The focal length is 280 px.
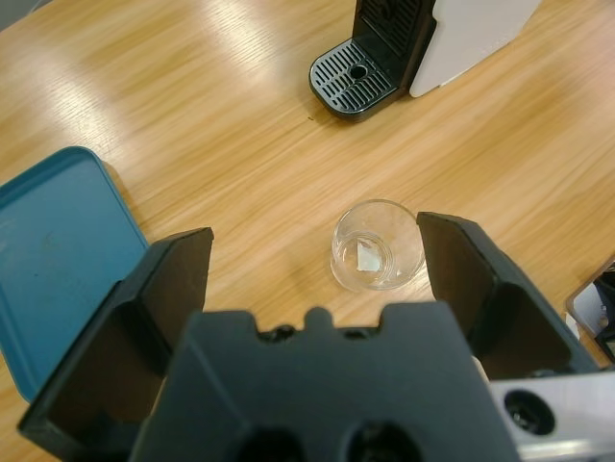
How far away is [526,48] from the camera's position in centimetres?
35.6

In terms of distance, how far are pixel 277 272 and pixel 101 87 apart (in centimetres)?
31.3

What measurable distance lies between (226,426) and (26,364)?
1.225ft

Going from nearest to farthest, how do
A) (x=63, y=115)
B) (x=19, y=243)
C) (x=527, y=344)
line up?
(x=527, y=344) < (x=19, y=243) < (x=63, y=115)

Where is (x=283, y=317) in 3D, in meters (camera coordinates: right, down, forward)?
(-0.030, 0.068, 0.287)

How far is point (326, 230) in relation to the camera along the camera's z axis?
0.31 m

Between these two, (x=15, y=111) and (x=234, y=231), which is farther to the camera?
(x=15, y=111)

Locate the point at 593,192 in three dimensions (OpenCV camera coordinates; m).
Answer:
(0.317, -0.064, 0.317)

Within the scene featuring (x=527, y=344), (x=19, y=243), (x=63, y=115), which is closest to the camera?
(x=527, y=344)

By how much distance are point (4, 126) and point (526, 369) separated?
1.736ft

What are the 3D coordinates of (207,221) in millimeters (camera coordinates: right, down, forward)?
(-115, -30, 307)

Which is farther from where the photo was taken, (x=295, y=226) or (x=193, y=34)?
(x=193, y=34)

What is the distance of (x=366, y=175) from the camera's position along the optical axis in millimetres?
319

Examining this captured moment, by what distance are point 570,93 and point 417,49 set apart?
0.765 ft

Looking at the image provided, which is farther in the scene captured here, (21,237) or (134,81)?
(134,81)

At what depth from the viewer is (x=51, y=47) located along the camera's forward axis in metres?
0.35

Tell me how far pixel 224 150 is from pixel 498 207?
0.31 meters

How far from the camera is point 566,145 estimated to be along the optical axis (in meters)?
0.33

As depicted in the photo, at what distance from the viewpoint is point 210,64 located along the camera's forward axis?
34.7 centimetres

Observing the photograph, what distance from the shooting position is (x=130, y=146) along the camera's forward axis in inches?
12.74

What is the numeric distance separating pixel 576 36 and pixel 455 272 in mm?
500

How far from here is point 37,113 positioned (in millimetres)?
332

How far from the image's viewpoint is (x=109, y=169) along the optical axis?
1.042ft
